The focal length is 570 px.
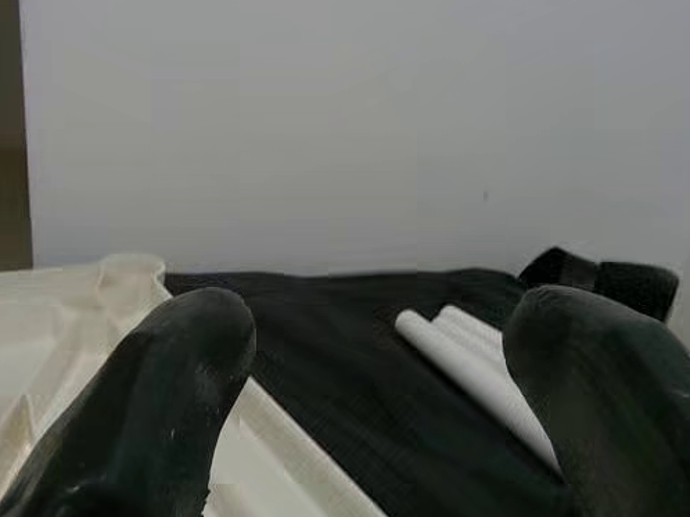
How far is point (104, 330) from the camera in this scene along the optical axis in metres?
0.37

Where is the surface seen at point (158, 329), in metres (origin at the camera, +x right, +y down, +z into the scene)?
(-0.025, 0.010, 0.076)

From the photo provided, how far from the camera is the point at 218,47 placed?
46.9 centimetres

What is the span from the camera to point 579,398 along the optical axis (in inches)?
3.05

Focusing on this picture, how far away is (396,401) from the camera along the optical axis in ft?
1.30

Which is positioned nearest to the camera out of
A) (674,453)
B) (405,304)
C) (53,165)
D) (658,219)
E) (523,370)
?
(674,453)

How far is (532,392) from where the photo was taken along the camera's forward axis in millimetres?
92

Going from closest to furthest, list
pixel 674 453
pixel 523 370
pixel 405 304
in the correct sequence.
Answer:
pixel 674 453, pixel 523 370, pixel 405 304

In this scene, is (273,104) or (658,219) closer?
(273,104)

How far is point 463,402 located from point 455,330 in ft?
0.44

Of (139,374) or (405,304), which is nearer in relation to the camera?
(139,374)

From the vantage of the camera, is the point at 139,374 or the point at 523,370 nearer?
the point at 139,374

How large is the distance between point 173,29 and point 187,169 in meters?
0.11

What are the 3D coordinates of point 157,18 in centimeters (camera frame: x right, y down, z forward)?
(-14.6, -18.6, 44.2)

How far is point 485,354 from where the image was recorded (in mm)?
496

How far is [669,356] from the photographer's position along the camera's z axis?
0.07 metres

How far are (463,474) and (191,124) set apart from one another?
1.128 feet

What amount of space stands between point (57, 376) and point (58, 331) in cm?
3.9

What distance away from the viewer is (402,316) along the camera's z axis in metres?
0.53

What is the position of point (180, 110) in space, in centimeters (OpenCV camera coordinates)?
(-13.5, -12.2, 46.8)

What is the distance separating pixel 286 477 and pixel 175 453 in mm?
230

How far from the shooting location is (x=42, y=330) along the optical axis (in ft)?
1.15

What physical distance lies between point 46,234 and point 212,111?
16.8 centimetres
